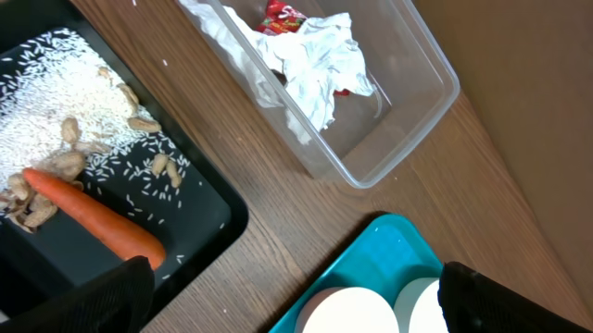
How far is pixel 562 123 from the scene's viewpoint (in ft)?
1.308

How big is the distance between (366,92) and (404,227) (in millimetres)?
182

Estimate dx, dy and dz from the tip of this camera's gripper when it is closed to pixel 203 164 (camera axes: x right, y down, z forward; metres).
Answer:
(-0.092, -0.037, 0.200)

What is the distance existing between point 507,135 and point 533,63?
122 millimetres

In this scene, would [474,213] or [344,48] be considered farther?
[474,213]

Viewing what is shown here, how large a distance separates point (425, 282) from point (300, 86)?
0.278 meters

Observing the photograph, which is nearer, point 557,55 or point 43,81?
point 43,81

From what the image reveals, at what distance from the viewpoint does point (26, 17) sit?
253 millimetres

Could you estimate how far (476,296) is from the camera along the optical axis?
77mm

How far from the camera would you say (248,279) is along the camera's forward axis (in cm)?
32.6

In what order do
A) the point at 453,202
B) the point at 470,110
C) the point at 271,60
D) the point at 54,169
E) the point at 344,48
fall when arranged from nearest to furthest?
the point at 54,169
the point at 271,60
the point at 344,48
the point at 453,202
the point at 470,110

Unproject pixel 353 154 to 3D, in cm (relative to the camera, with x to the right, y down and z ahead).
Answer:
(7.0, -1.6, 38.2)

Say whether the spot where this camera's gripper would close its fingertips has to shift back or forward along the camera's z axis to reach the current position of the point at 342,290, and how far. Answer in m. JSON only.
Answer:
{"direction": "forward", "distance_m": 0.213}

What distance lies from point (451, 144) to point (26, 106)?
51.5 centimetres

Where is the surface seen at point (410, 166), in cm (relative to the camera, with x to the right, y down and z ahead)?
(15.8, -0.2, 42.5)

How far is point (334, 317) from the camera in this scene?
302 millimetres

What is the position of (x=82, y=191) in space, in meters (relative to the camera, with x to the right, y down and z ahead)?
(-0.198, 0.022, 0.273)

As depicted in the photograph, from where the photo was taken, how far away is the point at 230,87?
0.339 metres

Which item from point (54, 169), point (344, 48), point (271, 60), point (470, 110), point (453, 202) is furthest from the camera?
point (470, 110)

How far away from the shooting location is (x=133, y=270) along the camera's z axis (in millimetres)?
85

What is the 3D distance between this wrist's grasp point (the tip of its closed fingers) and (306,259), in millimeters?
269

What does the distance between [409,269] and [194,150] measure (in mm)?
313

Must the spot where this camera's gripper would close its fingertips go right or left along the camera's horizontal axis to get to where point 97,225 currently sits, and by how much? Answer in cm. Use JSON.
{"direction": "left", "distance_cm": 17.0}

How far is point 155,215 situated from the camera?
0.295 metres

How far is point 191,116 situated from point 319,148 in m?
0.144

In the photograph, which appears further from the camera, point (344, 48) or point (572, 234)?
point (572, 234)

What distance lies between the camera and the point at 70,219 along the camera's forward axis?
0.883ft
